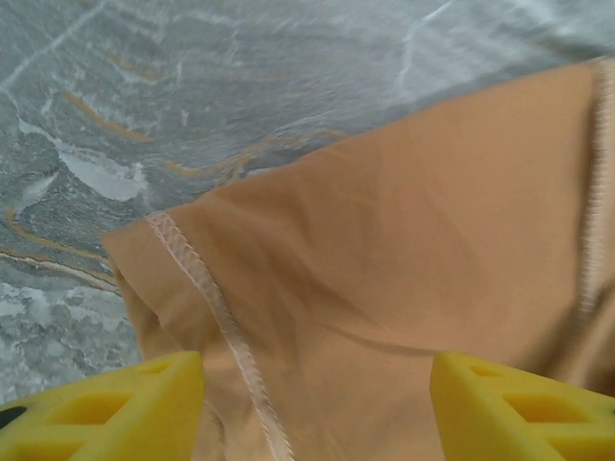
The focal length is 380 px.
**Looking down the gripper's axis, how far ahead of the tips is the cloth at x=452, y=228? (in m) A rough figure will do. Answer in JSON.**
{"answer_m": 0.06}

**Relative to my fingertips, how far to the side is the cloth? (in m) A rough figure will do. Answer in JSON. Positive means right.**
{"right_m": 0.05}

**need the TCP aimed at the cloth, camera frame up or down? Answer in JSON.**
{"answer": "up"}

